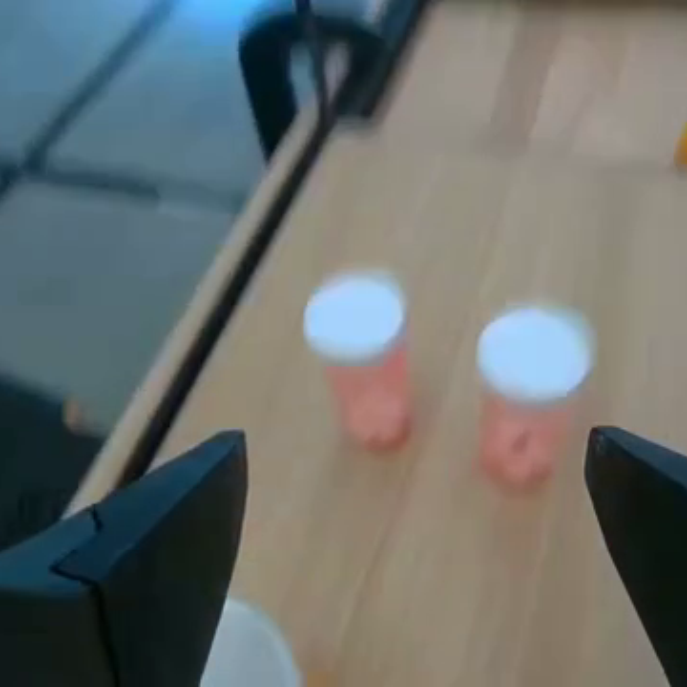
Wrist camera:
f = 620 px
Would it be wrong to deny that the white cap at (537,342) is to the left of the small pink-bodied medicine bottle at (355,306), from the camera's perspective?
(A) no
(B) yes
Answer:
(A)
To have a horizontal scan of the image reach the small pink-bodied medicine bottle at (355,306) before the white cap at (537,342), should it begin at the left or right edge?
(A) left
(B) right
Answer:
(A)
